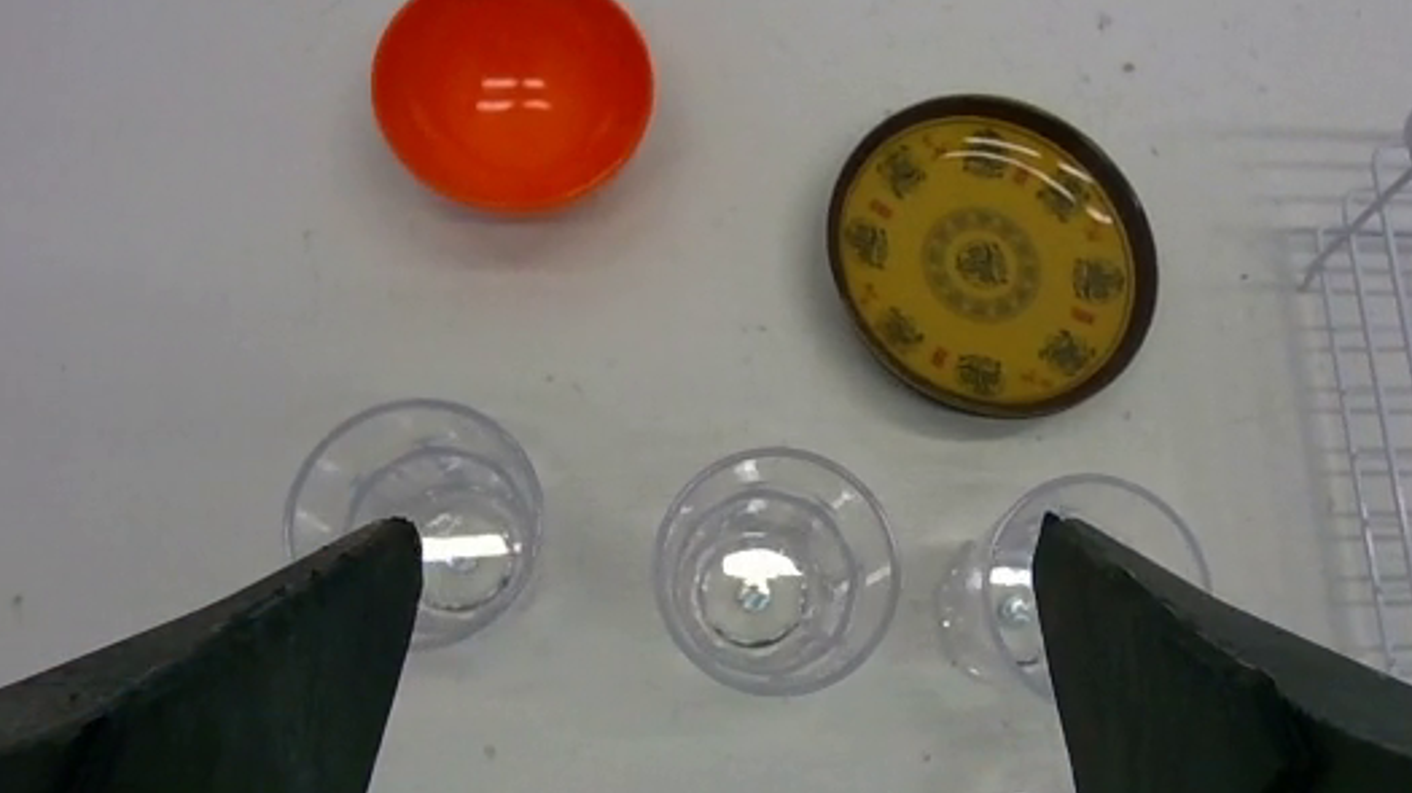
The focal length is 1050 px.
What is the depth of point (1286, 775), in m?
0.078
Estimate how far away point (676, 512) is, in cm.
43.6
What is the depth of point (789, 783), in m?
0.416
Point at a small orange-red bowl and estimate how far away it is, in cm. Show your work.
Location: (512, 81)
Edge pixels: (372, 90), (654, 90)
Size in the image = 654 − 372 = 282 px
Physical size ≈ 11.2 cm
Depth = focal length × physical size / size in the image = 1050 × 11.2 / 282 = 41.7 cm
